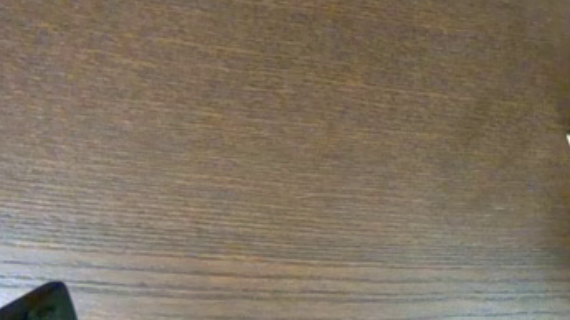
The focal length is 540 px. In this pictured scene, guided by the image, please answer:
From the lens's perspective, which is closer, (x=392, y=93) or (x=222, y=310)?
(x=392, y=93)

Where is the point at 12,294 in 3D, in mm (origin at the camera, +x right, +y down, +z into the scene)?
(-122, 60, 260)

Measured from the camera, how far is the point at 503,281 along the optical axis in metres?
0.25

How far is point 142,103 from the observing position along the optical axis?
24.2 centimetres

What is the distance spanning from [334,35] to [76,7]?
111 mm

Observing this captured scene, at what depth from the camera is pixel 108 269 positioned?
0.26m

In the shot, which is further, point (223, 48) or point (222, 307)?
point (222, 307)

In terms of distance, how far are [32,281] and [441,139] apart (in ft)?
0.64

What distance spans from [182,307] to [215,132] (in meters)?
0.08

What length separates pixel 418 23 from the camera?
230 mm

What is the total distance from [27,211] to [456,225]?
0.19 m

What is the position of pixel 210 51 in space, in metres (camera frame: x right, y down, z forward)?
(-0.032, -0.047, 0.236)

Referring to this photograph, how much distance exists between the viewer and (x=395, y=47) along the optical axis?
232mm

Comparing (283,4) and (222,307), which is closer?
(283,4)

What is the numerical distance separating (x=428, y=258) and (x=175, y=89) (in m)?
0.14

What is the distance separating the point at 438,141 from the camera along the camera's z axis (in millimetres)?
239

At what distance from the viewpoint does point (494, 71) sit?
0.760 ft

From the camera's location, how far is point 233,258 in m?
0.25

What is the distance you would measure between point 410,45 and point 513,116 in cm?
5.8

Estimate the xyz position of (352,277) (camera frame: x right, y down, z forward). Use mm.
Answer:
(32, 55, 252)

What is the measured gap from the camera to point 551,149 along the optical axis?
237 mm
